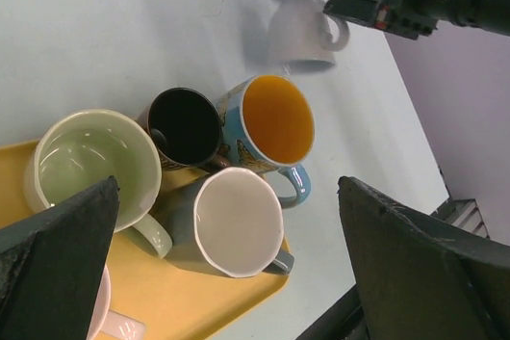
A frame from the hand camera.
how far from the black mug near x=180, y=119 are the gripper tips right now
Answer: approximately 19.6 centimeters
